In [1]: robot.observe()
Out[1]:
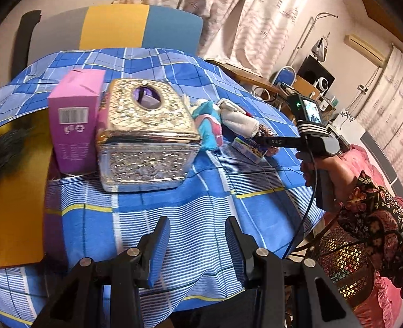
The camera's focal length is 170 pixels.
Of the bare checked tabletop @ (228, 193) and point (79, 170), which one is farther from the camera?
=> bare checked tabletop @ (228, 193)
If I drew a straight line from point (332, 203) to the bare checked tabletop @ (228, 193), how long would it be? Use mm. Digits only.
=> 199
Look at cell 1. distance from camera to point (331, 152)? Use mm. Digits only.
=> 206
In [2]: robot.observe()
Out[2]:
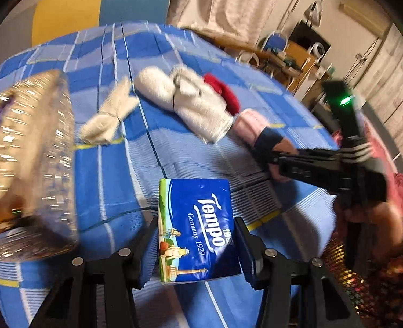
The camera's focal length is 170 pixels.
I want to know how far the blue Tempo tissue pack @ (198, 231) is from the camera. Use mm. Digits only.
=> 99
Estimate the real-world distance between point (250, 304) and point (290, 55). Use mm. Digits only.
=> 2279
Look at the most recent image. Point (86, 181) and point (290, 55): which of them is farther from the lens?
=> point (290, 55)
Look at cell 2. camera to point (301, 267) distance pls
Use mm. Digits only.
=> 62
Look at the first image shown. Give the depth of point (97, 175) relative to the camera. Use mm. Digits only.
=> 203
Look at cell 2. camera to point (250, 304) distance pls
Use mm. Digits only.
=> 119
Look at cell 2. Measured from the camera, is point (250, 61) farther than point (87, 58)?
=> yes
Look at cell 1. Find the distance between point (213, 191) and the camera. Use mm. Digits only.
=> 246
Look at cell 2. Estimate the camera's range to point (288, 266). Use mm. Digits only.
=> 61
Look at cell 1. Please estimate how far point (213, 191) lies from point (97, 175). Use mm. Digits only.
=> 174
